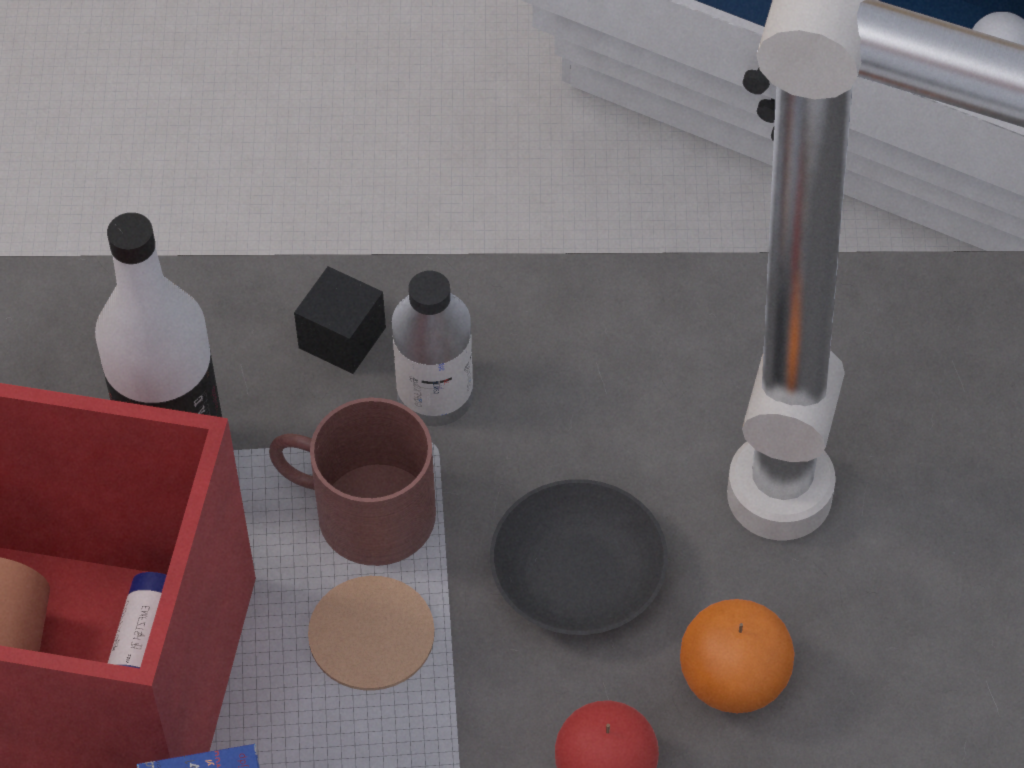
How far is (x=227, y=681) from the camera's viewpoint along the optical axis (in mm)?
1958

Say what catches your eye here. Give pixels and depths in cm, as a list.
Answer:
- coaster [371, 633]: 197.6 cm
- bowl [578, 557]: 201.0 cm

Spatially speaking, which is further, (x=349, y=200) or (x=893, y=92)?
(x=349, y=200)

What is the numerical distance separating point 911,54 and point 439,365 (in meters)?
0.548

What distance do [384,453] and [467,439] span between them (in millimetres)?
70

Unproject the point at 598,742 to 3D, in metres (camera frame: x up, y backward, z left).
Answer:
(-0.243, -1.863, -0.059)

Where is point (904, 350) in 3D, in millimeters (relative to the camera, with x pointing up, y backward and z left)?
(26, -2111, -301)

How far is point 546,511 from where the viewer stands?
6.622ft

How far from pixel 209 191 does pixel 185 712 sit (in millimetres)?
1382

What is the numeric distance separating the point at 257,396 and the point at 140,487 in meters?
0.211

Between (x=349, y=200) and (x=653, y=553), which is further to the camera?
(x=349, y=200)

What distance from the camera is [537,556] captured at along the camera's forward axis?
2011 millimetres

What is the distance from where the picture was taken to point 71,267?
215.9 cm

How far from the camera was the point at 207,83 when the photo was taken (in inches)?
126.74

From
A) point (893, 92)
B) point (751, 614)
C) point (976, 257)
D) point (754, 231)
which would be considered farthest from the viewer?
point (754, 231)

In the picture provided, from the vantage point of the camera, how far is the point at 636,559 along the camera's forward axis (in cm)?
200.3

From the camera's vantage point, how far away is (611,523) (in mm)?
2018

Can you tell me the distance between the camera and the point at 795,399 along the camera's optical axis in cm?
188.6
